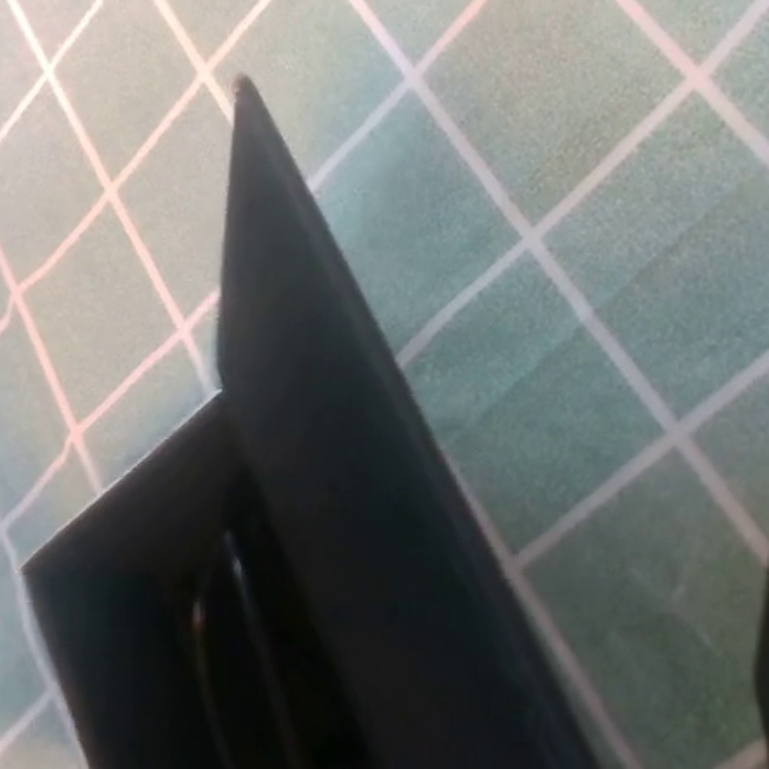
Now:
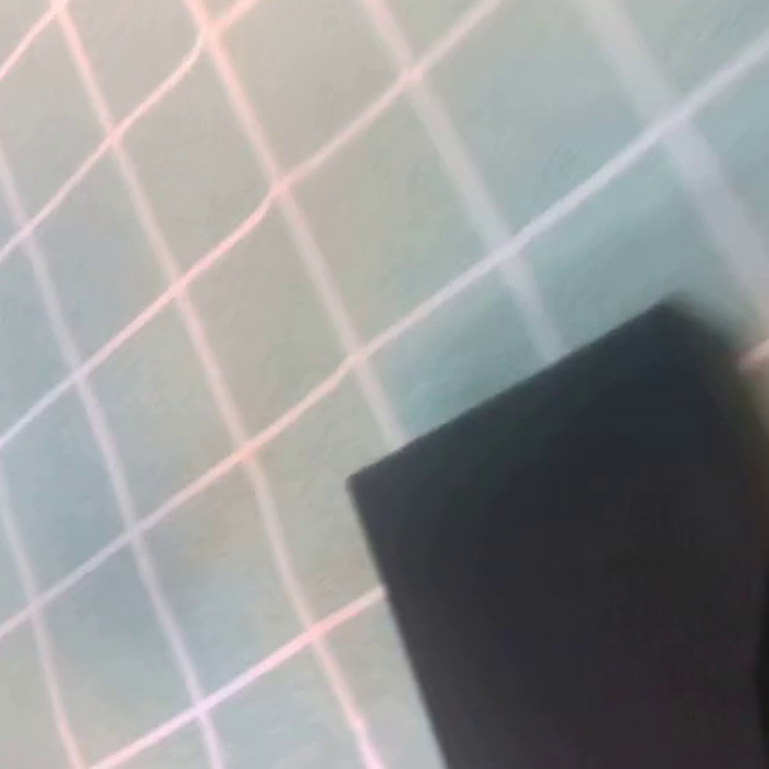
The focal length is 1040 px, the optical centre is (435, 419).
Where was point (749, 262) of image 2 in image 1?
[381, 280]
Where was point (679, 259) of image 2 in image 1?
hidden
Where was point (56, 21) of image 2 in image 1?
out of view
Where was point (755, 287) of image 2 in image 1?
[388, 301]
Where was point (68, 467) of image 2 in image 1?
out of view
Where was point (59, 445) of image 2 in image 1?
out of view
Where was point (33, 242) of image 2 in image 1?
out of view
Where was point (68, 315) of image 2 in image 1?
out of view
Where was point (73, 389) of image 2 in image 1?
out of view
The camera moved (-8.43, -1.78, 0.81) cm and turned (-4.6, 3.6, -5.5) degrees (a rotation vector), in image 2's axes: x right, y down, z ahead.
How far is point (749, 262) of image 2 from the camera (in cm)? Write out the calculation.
Same point in image 1: (381, 280)
Lens distortion: small
With the camera's turn undone = (381, 280) rotated by (4.6, -3.6, 5.5) degrees = (332, 185)
Shift in x = 332 - 749 = -417 px
Pixels from centre = 332 - 435 = -103 px
Depth = (focal length * move right - pixels from centre * move ahead) / shift = (1040 * (-8.43) - (-103) * 0.81) / (-417) = (-8767.2 - (-83.43)) / (-417) = -8683.77 / (-417) = 20.8 cm
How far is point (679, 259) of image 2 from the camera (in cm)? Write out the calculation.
Same point in image 1: hidden, so can't triangulate
Depth by eye ~ 21.7 cm
